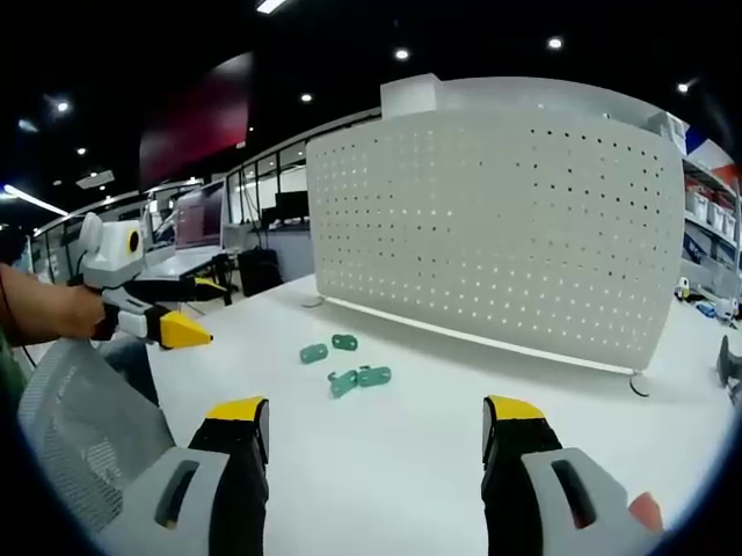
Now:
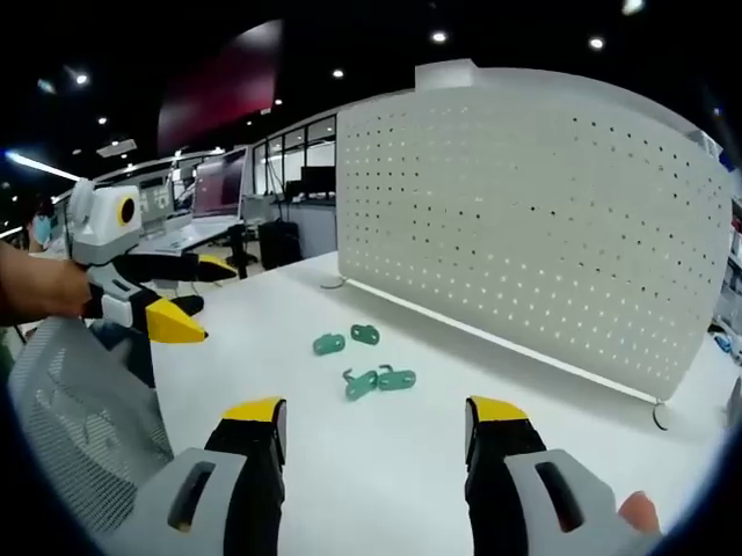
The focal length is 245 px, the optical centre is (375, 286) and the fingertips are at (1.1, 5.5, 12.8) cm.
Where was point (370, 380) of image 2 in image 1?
[351, 378]
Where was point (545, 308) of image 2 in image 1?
[519, 305]
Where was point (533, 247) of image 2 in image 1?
[502, 251]
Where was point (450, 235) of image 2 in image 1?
[419, 249]
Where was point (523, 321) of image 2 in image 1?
[500, 319]
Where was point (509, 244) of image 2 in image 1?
[479, 251]
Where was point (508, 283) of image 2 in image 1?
[482, 286]
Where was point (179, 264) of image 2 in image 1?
[179, 290]
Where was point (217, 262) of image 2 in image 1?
[211, 284]
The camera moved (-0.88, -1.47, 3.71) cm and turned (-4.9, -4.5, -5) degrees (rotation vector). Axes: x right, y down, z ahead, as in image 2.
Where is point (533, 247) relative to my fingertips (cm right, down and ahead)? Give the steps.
Match in image 1: (502, 251)
Lens distortion: too large to triangulate
Depth ≈ 26.3 cm
Right of the camera ≈ 20.2 cm
Down from the camera ≈ -5.0 cm
Offset = (right, down, depth) - fingertips = (20.2, -5.0, 26.3) - (1.1, 5.5, 12.8) = (19.1, -10.5, 13.5) cm
Between the fingers? no
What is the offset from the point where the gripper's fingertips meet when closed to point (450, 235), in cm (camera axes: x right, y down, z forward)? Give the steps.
Match in image 1: (419, 249)
Lens distortion: too large to triangulate
Depth ≈ 34.2 cm
Right of the camera ≈ 11.0 cm
Down from the camera ≈ -7.4 cm
Offset = (right, down, depth) - fingertips = (11.0, -7.4, 34.2) - (1.1, 5.5, 12.8) = (9.9, -12.9, 21.4) cm
Between the fingers? no
